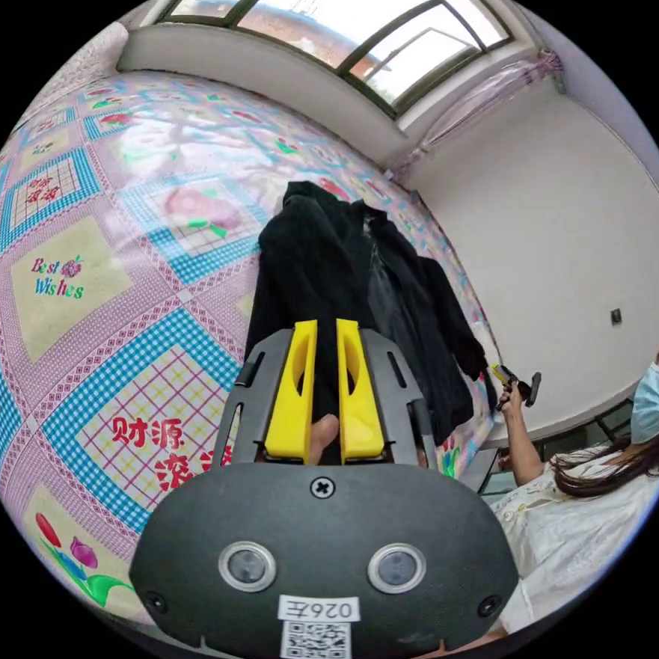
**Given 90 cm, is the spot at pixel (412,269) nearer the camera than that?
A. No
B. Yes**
B.

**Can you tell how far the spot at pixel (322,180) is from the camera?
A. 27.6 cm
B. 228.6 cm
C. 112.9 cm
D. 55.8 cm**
D.

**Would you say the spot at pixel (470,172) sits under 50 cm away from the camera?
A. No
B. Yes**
A.

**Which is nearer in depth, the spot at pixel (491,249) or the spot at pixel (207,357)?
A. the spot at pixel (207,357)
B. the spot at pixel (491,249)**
A.

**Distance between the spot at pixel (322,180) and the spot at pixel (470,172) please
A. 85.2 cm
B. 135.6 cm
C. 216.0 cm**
B.

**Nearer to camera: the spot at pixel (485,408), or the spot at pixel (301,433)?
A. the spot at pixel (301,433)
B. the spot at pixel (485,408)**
A.

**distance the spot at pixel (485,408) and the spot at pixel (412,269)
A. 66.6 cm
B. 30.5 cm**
A.

